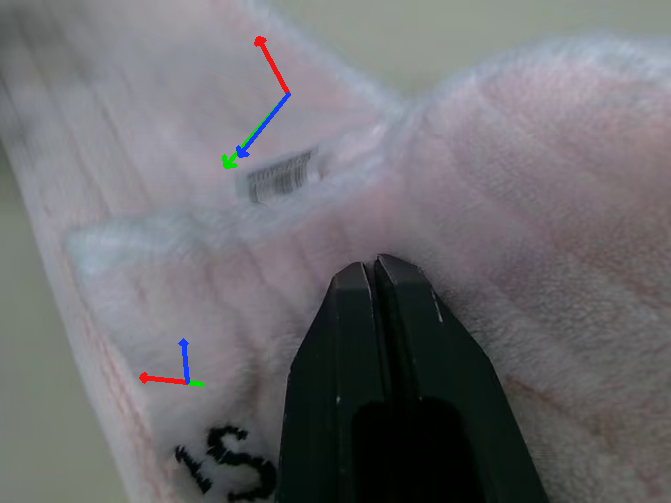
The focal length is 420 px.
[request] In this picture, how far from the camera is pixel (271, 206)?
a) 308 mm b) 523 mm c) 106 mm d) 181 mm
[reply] c
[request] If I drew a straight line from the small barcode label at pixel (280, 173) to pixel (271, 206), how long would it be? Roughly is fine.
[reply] 12 mm
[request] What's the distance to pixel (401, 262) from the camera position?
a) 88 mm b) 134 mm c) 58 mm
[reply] a
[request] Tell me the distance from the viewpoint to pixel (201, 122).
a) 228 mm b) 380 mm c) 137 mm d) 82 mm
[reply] c
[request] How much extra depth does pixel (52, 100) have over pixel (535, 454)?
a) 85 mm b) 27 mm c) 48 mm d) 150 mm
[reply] a
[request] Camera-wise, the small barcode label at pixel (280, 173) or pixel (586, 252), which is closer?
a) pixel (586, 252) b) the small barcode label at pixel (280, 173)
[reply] a
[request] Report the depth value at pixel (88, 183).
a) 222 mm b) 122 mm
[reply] b
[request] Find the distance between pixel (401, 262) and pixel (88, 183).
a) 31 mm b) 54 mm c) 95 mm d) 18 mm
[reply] c
